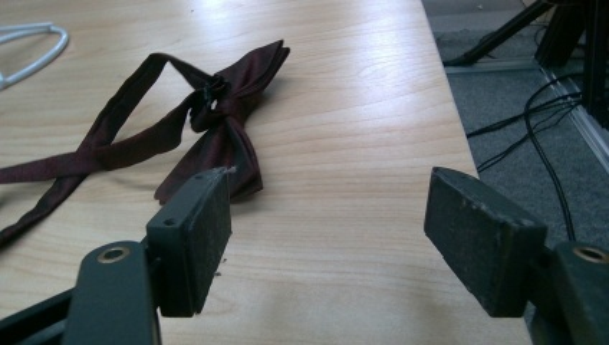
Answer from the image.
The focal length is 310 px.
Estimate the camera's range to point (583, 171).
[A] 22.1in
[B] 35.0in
[B] 35.0in
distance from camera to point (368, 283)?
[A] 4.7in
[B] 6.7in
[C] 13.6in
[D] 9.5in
[A] 4.7in
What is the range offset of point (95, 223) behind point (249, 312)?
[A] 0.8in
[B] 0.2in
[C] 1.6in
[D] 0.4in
[C] 1.6in
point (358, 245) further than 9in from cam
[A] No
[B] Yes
[A] No
